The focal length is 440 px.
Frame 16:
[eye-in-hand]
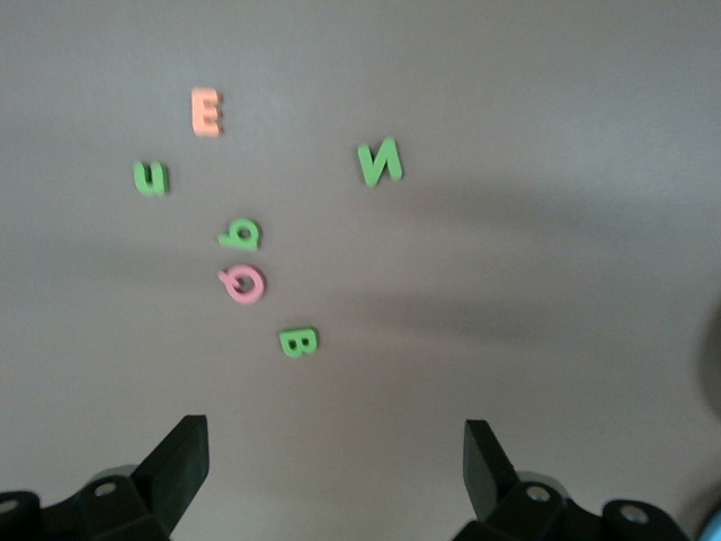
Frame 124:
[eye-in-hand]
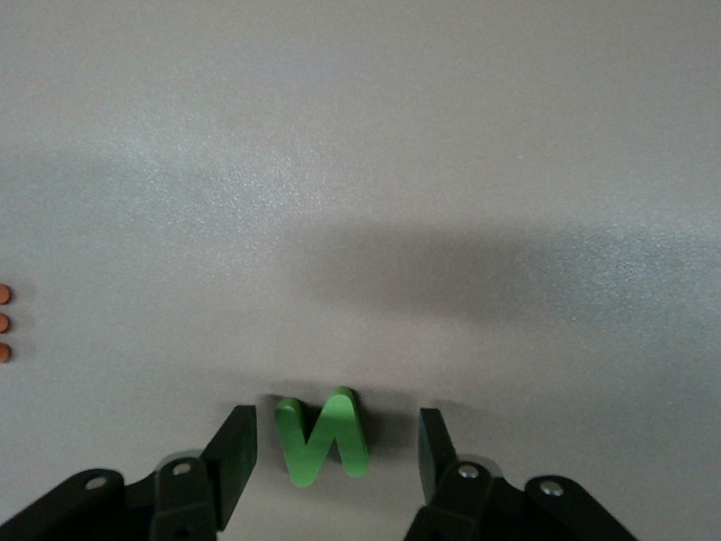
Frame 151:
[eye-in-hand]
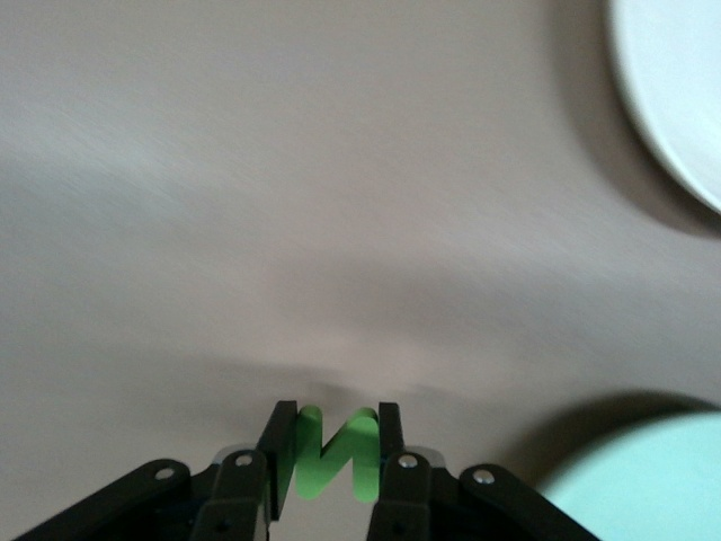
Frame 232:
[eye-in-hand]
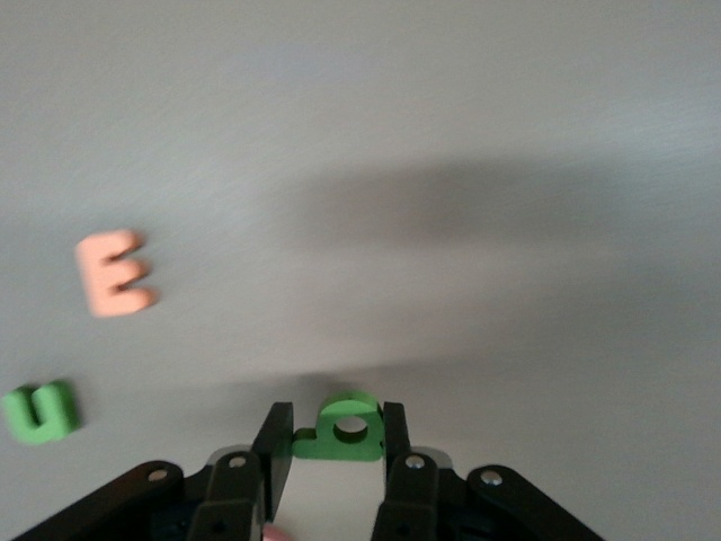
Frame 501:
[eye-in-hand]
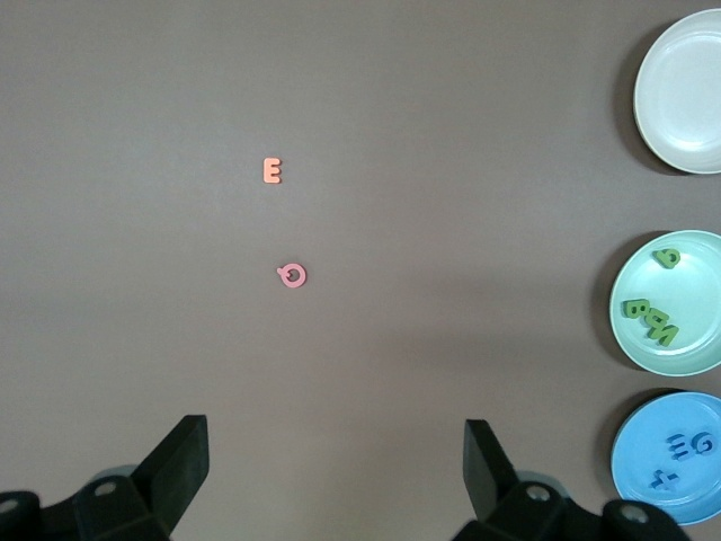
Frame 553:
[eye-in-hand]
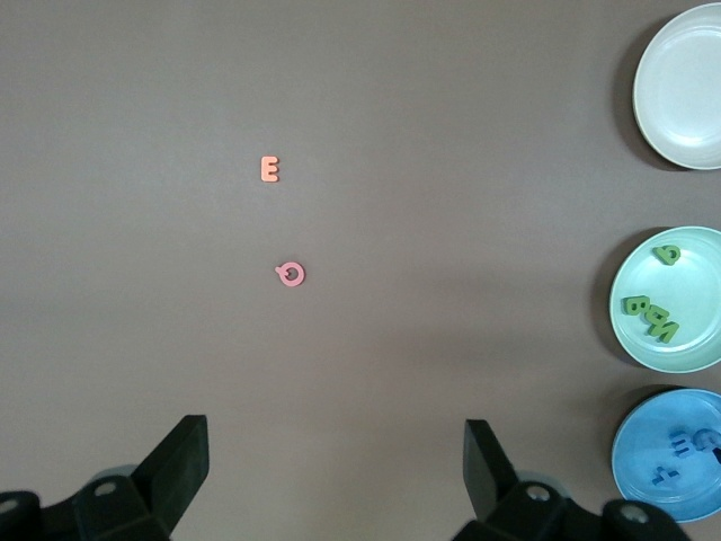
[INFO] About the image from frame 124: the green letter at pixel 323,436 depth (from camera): 6 in
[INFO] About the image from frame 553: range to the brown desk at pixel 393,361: 24 in
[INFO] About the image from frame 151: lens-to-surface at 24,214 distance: 7 in
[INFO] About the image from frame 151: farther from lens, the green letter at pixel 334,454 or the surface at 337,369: the surface at 337,369
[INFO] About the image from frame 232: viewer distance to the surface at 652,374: 7 in
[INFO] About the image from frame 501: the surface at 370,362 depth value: 24 in
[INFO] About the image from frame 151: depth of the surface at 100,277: 7 in
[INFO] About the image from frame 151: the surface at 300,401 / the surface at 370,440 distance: 2 in
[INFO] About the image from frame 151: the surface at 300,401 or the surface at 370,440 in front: the surface at 370,440
